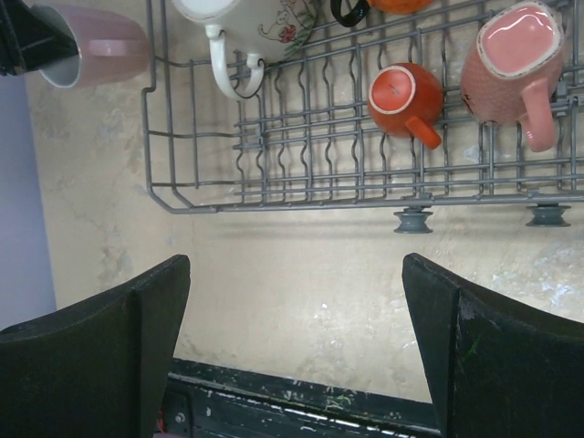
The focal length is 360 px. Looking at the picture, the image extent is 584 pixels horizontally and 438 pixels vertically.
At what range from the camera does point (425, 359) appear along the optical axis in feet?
0.40

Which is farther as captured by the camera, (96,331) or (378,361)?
(378,361)

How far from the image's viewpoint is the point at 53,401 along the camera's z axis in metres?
0.07

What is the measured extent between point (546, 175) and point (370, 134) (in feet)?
0.52

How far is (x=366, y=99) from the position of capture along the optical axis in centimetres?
36.3

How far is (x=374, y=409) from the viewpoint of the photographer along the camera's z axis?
401 millimetres

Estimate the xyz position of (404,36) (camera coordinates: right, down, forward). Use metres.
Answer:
(0.100, -0.175, 0.333)

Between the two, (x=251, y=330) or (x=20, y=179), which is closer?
(x=251, y=330)

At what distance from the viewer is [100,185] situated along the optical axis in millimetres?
587

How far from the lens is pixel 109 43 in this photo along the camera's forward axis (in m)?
0.38

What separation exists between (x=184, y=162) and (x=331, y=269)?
25.3 cm

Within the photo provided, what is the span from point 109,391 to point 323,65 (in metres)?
0.37

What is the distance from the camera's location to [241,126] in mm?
435

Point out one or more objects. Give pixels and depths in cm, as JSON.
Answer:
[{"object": "orange cup", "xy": [401, 96], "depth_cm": 28.3}, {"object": "dish rack", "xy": [319, 193], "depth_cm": 39.7}]

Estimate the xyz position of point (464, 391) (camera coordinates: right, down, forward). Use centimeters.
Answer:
(4.4, 4.5, 9.5)

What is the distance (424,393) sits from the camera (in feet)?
1.21

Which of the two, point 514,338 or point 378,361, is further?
point 378,361

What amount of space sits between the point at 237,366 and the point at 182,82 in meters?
0.39
